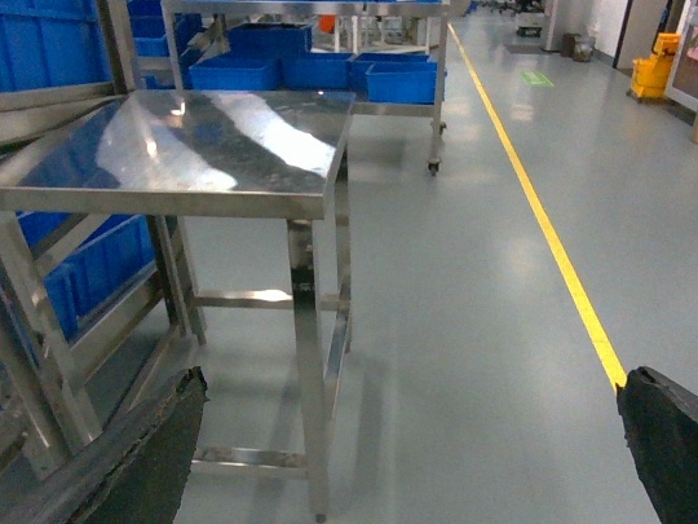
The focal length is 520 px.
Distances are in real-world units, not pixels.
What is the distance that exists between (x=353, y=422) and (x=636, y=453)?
4.427 feet

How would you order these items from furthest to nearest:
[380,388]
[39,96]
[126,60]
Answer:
1. [380,388]
2. [126,60]
3. [39,96]

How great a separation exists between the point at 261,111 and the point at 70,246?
1.507ft

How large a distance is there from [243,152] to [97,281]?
0.716 m

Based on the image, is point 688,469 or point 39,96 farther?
point 39,96

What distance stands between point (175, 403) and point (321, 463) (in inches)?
39.04

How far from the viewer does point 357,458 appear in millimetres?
1282

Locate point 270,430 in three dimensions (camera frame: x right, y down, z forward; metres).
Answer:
(-0.206, 0.444, 1.367)

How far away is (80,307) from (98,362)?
14.8 cm

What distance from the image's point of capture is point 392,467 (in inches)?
49.50

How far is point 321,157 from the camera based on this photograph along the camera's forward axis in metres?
0.852

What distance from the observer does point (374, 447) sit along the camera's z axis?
131.4cm

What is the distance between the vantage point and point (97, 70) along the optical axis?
1267 millimetres

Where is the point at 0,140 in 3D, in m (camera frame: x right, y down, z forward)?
(-0.577, -0.202, 0.873)

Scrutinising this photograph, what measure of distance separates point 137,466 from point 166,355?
1.608 m

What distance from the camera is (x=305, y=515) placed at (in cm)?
115.0

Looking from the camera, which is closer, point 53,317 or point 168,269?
point 53,317

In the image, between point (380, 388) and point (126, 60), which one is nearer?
point (126, 60)

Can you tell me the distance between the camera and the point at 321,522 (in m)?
1.136

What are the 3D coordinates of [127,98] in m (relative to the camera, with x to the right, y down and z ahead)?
(-0.518, -0.381, 1.225)

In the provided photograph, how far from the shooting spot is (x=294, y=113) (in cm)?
109.2

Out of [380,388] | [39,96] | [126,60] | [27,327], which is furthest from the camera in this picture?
[380,388]

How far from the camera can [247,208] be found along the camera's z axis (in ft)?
2.385
